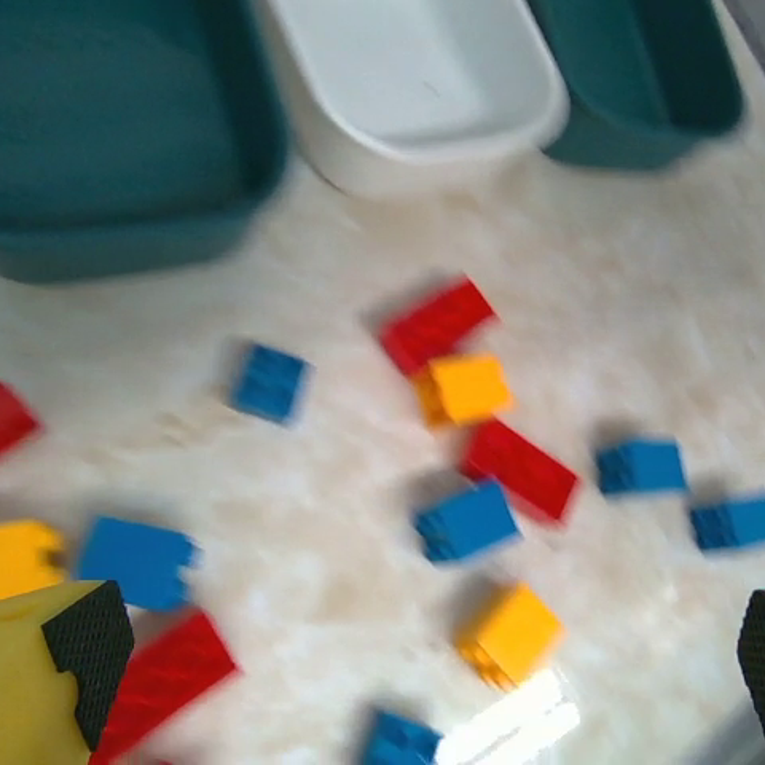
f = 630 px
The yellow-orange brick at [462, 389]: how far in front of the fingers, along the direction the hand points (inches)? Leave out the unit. 9.2
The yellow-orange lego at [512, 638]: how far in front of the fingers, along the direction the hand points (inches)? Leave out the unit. 6.0
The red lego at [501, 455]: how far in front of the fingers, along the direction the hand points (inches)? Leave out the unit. 8.9
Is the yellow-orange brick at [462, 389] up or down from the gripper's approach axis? down
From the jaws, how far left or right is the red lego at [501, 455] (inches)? 1.5 right
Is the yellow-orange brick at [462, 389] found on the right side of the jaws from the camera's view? Yep.
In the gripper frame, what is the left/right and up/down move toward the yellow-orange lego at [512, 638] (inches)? 1.5 right and 6.8 down
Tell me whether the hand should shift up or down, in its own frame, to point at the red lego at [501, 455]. down
